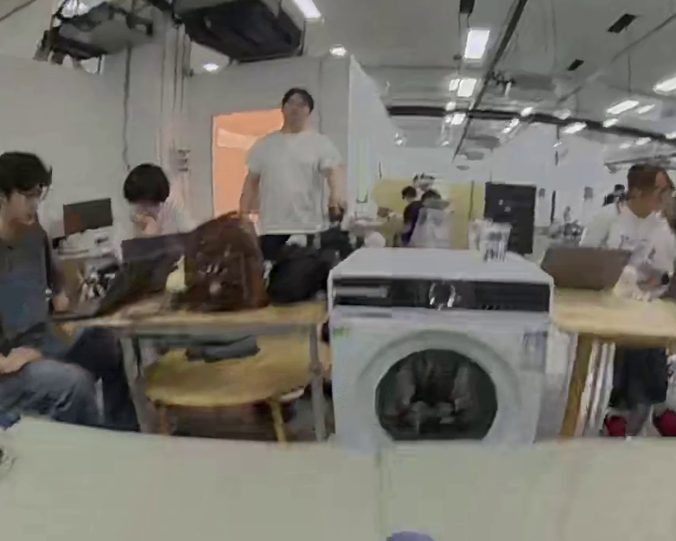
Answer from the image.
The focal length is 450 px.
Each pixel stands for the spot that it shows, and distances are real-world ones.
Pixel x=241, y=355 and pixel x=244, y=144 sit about 16 feet from each other.
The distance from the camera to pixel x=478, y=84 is 24 feet.
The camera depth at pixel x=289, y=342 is 6 feet.
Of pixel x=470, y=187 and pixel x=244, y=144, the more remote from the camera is pixel x=470, y=187.
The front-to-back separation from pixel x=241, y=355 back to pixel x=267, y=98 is 14 feet.
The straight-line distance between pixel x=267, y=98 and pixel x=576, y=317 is 19 feet.
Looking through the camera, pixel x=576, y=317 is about 4 feet away.
